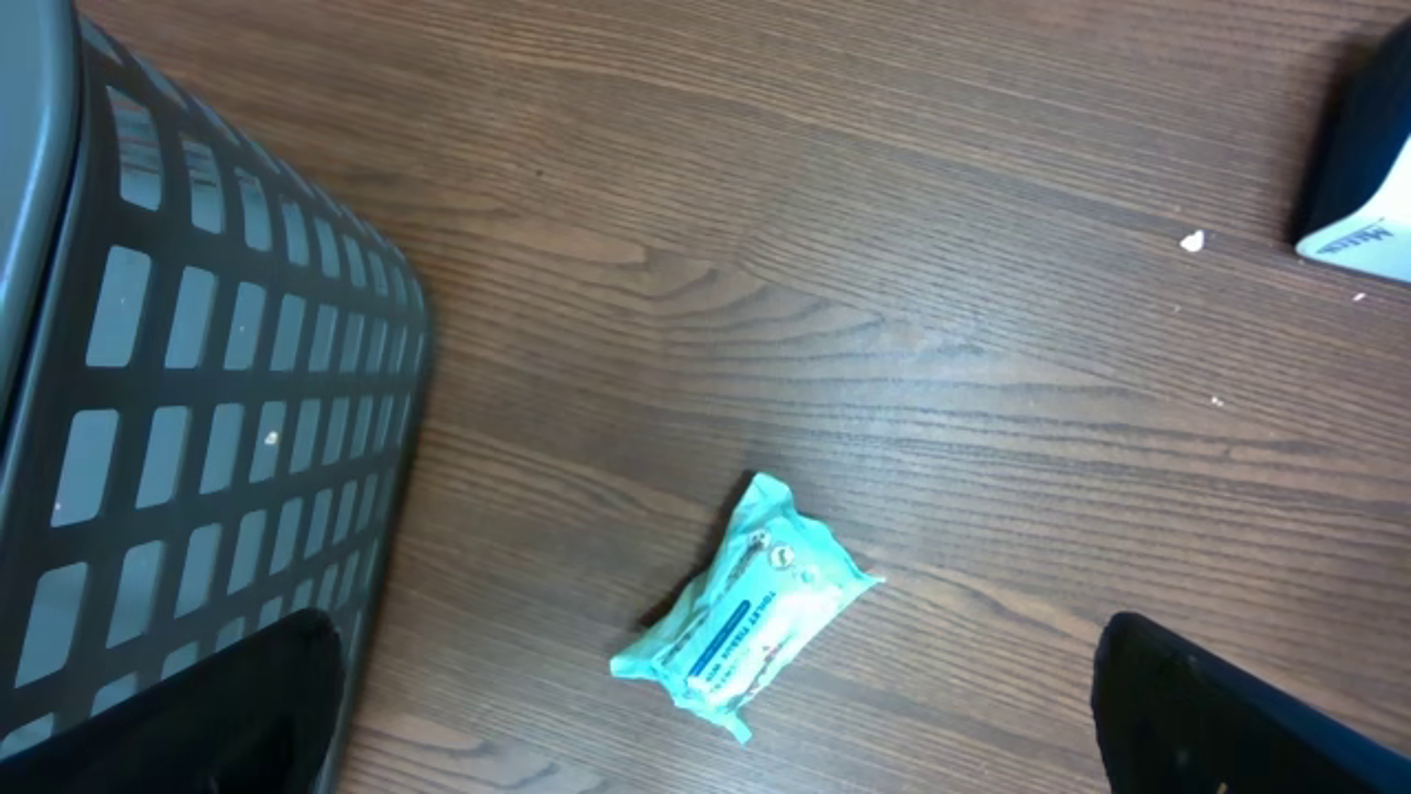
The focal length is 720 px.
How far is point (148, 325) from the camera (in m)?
0.18
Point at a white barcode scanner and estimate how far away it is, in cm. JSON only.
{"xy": [1354, 234], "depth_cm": 33.4}
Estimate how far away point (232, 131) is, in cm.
21.8
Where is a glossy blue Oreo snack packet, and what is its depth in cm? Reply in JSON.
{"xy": [781, 581], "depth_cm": 35.3}
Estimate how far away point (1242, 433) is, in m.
0.38
